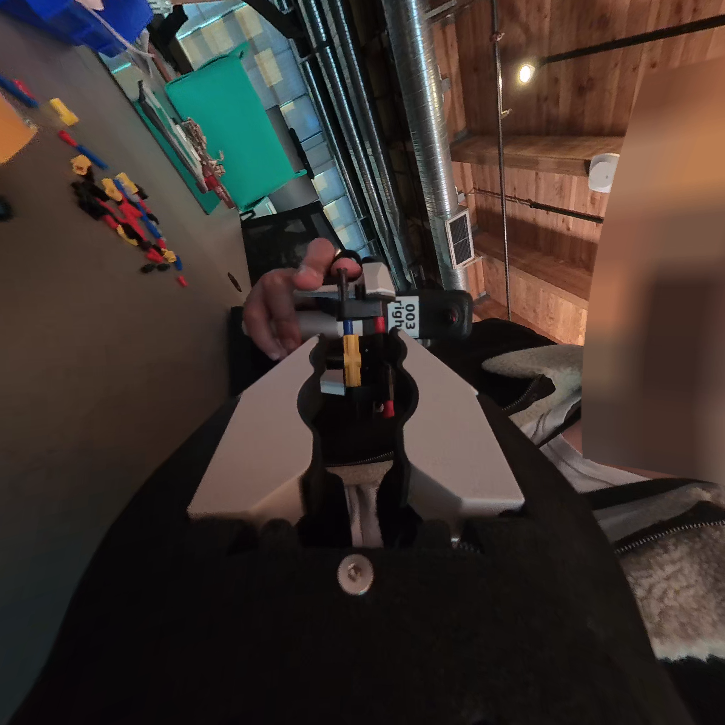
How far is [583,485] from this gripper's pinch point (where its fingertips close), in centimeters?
29.6

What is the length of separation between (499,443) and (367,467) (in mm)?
287

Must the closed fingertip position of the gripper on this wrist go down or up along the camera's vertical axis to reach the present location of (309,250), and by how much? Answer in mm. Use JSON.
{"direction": "up", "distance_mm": 60}

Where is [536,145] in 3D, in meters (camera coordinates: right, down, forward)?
(1.614, -2.014, 2.824)

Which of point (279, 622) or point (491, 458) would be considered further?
point (491, 458)

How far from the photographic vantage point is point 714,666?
16.2cm

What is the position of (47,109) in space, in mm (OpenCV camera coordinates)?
(-237, -190, 229)

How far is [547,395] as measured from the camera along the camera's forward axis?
34.6cm

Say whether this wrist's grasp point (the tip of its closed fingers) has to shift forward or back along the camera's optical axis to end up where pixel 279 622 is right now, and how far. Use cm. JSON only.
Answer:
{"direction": "back", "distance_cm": 10.8}

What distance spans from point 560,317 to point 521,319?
0.824 m

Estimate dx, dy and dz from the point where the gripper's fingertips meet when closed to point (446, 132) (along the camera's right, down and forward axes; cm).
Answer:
(88.9, -243.2, 308.0)

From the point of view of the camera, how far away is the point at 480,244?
4.321 m

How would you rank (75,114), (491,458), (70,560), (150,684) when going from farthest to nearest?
(75,114) > (70,560) > (491,458) > (150,684)

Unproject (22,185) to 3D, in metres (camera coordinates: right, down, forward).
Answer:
(-0.183, -0.095, 0.163)

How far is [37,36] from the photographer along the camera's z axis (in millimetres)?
283

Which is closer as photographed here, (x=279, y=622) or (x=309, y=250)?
(x=279, y=622)

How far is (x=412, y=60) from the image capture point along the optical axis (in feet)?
9.293

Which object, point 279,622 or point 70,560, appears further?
point 70,560

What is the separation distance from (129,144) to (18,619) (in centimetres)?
47.3

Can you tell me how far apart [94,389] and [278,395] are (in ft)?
0.350

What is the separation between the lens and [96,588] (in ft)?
0.168

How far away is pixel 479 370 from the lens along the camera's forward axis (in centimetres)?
40.3

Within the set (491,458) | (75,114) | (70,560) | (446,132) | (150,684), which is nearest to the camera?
(150,684)

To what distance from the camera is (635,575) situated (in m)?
0.197

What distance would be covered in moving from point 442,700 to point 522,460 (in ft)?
0.162

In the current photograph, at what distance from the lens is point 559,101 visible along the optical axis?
263.1 centimetres

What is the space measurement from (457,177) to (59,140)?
4.820 meters
